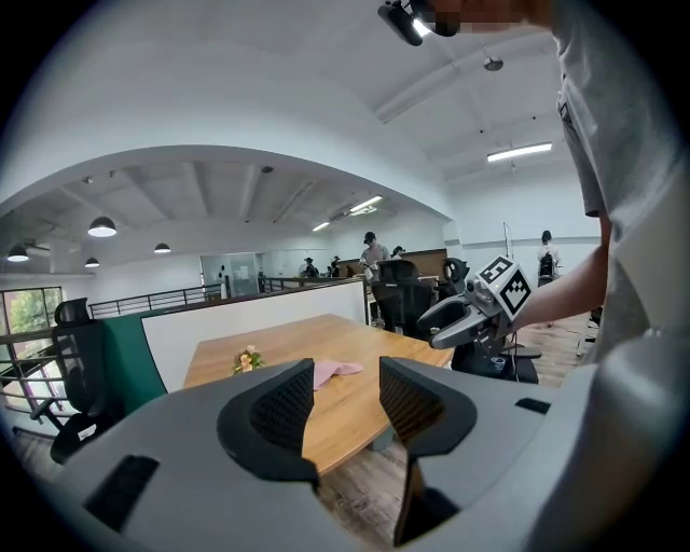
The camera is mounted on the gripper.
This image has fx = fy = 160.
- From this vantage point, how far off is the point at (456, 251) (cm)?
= 373.1
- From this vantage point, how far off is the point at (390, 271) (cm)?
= 112.1
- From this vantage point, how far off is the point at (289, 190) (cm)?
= 426.5
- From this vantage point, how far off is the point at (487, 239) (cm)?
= 309.9
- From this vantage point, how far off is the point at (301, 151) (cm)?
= 123.8
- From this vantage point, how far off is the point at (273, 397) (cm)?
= 6.1
